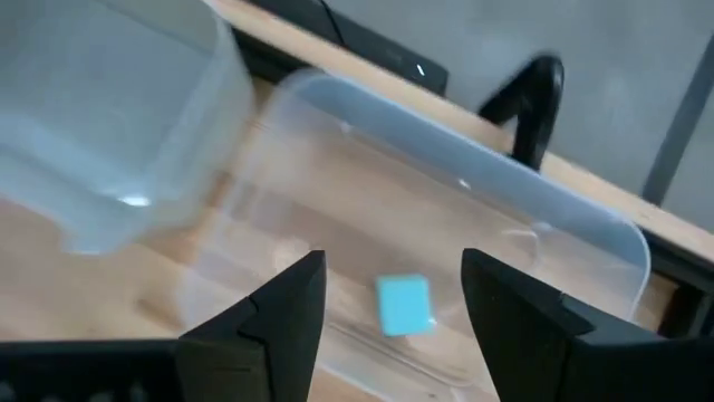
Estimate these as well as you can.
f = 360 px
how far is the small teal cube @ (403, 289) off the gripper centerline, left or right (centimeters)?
1.3 centimeters right.
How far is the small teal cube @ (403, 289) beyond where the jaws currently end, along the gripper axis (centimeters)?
9.0 centimeters.
